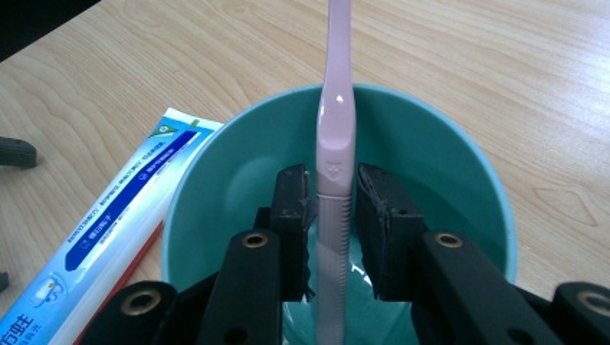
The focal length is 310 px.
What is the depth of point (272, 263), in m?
0.062
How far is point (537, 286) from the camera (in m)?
0.150
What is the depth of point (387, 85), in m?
0.225
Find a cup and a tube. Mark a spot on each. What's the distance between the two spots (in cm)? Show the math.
Cup: at (445, 157), depth ≈ 9.7 cm
Tube: at (123, 216), depth ≈ 17.6 cm
Offset across the image ≈ 14.9 cm
Depth offset = 17.6 - 9.7 = 7.9 cm
Straight-line distance = sqrt(offset across the image^2 + depth offset^2) = sqrt(14.9^2 + 7.9^2) = 16.9 cm
